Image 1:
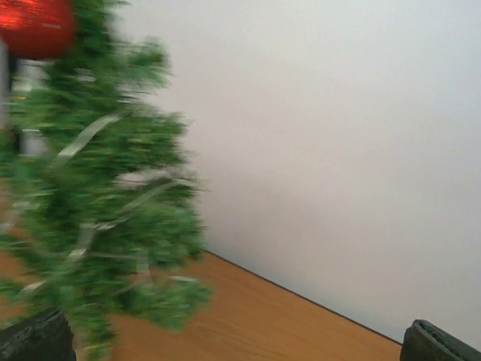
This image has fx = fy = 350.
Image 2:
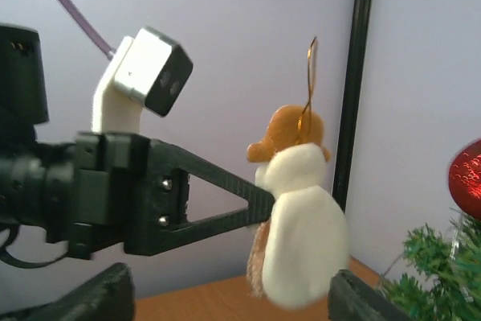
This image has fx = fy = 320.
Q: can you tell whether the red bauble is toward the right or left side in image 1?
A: left
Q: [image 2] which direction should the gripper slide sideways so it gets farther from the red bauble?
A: left
